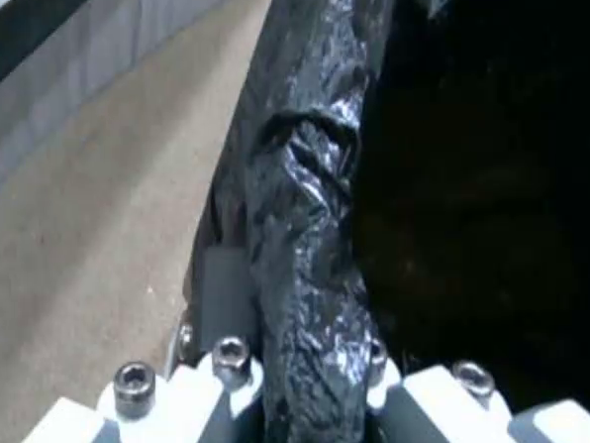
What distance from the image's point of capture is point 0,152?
553 mm

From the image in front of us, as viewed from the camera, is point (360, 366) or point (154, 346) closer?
point (360, 366)

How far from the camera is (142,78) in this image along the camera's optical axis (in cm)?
73.4

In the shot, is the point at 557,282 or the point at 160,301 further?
the point at 160,301

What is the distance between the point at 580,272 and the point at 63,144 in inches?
23.76

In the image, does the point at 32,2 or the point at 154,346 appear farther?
the point at 154,346

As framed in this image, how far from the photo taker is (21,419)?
0.449 meters

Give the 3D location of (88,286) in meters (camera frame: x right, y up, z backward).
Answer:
(-0.245, -0.058, -0.541)

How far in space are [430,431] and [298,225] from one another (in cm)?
3.9

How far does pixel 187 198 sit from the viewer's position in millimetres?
640

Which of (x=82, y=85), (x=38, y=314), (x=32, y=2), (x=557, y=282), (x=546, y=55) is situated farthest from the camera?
(x=82, y=85)

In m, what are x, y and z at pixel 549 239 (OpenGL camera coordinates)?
(0.119, -0.007, -0.247)

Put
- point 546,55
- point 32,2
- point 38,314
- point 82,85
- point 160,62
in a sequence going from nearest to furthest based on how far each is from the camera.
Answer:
1. point 546,55
2. point 32,2
3. point 38,314
4. point 82,85
5. point 160,62

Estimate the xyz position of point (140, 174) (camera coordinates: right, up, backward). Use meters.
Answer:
(-0.213, 0.048, -0.639)

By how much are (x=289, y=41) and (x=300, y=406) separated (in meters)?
0.068

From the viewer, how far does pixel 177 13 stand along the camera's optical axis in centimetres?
78.1

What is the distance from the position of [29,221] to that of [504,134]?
0.541 meters

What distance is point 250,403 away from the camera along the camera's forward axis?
0.307ft

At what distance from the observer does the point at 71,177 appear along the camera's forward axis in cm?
60.9

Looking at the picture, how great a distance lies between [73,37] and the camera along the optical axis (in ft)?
1.943

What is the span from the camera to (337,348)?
9.4 cm

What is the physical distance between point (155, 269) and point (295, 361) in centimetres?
51.4
